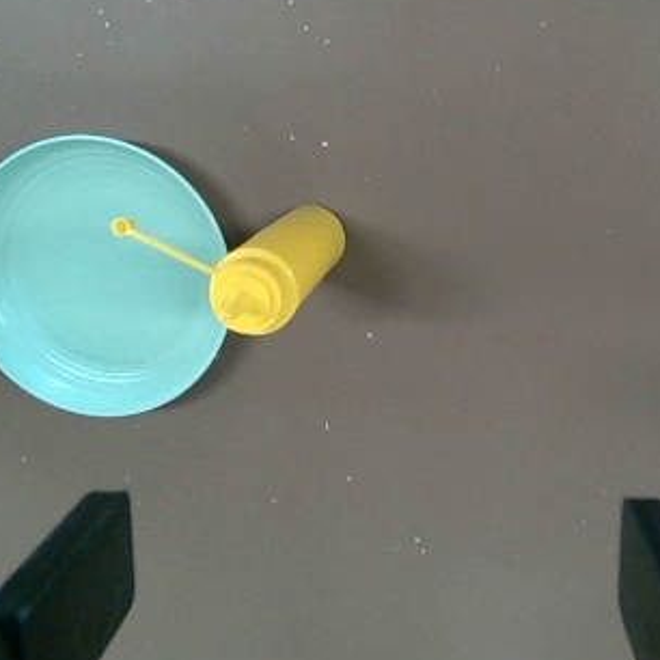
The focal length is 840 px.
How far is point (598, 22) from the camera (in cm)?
53.4
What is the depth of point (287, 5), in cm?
55.0
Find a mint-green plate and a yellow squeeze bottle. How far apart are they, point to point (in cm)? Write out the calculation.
Mint-green plate: pixel (91, 318), depth ≈ 59.4 cm
Yellow squeeze bottle: pixel (268, 275), depth ≈ 43.0 cm
Difference in the image plane ≈ 16.6 cm
Depth difference = 59.4 - 43.0 = 16.4 cm
Distance = √(difference in the image plane² + depth difference²) = √(16.6² + 16.4²) = 23.3 cm
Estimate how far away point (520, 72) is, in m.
0.543
